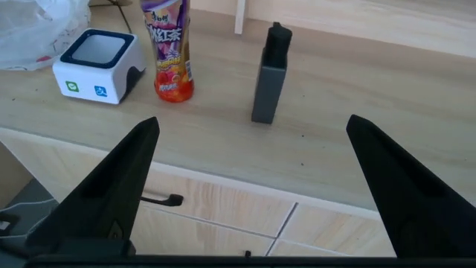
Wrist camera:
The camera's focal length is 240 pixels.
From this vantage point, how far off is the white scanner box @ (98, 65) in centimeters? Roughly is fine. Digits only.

36

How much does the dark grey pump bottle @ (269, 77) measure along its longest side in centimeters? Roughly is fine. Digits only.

14

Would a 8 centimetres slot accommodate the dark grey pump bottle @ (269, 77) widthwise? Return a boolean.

true

